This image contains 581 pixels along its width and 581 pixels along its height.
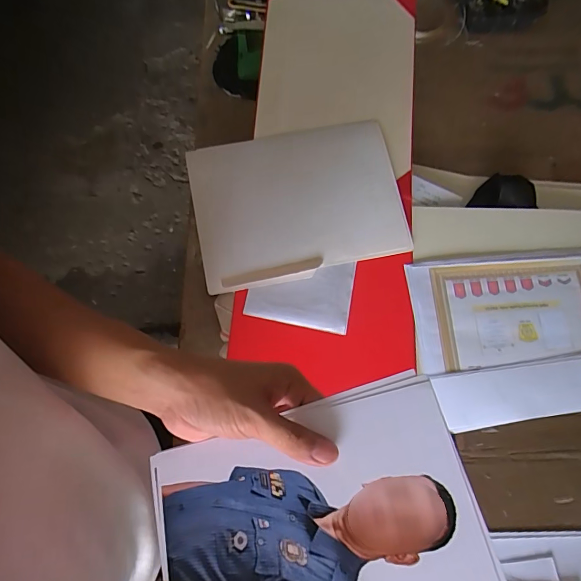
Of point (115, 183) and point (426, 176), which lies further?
point (115, 183)

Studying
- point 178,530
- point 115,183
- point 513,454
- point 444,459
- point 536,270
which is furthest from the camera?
point 115,183

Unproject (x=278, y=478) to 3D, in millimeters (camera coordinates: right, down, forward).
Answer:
(-8, 129, 276)

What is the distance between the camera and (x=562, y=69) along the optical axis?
0.813m

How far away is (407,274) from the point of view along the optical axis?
0.603 metres

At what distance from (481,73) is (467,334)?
0.569 m

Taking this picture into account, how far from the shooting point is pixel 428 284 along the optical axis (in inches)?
23.68

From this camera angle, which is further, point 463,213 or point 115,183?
point 115,183

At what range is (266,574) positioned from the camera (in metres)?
0.258

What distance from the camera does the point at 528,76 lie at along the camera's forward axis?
0.817m

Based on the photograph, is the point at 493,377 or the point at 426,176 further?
the point at 426,176

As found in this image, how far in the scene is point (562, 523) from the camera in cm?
51.9

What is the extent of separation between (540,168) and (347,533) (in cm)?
73.0

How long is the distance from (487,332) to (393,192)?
0.819 feet

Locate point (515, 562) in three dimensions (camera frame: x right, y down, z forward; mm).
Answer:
(279, 338, 499)

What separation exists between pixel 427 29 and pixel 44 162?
1.439 m

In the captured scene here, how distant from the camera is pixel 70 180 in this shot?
1.539 m

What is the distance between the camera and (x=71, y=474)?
30.3 cm

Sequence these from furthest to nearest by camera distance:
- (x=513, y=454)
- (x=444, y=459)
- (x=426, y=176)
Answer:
(x=426, y=176) > (x=513, y=454) > (x=444, y=459)

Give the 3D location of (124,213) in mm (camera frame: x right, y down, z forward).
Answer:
(-629, -293, 1530)

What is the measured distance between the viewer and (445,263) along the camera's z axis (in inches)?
24.22

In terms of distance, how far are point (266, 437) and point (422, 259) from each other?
44.3 cm

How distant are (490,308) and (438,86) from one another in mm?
452
